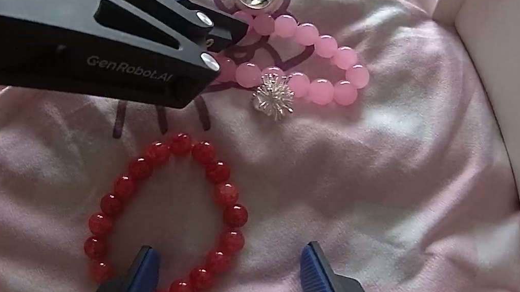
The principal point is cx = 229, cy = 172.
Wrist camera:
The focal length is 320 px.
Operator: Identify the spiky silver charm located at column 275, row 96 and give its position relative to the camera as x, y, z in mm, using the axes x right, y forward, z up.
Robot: [20, 137, 33]
